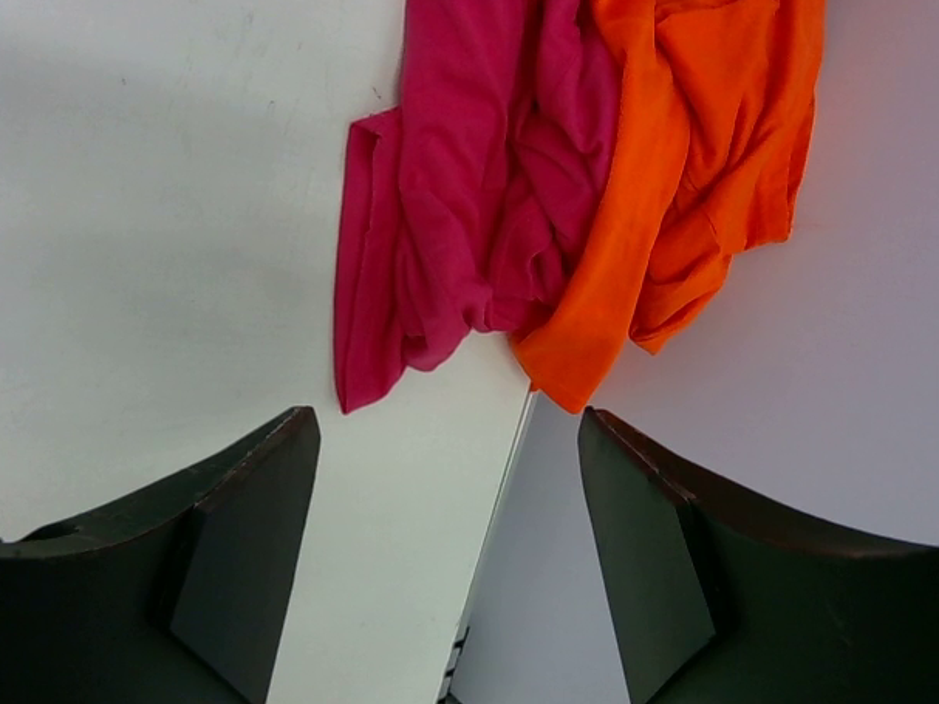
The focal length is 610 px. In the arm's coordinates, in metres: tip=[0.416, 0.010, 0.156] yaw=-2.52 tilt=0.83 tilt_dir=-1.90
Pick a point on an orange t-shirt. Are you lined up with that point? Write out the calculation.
Orange t-shirt: at (717, 45)
Spot straight below the gripper: (205, 279)
Offset right in the picture: about 0.253 m
Offset up in the picture: about 0.089 m
Picture right, in the arm's axes = (cos(yaw), sin(yaw)) = (cos(-2.52), sin(-2.52)) = (-0.813, -0.582)
Picture up, in the arm's axes = (-sin(yaw), cos(yaw)) = (0.582, -0.813)
Move = offset right * picture right + offset up * picture up = 0.253 * (-0.813, -0.582) + 0.089 * (0.582, -0.813) = (-0.154, -0.220) m
Target = tip + move = (0.416, 0.010) + (-0.154, -0.220) = (0.262, -0.210) m
Distance to move = sqrt((-0.154)^2 + (-0.220)^2) = 0.269 m
Lined up (within 0.02 m)? 0.269 >= 0.02, so no
